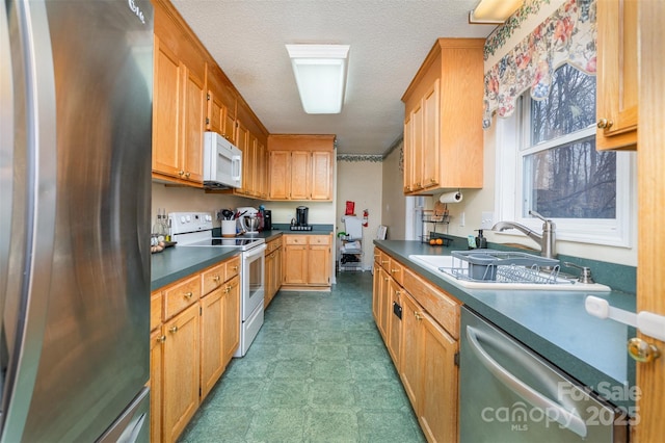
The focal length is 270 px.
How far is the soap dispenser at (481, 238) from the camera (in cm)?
182.8
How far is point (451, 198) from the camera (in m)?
2.098
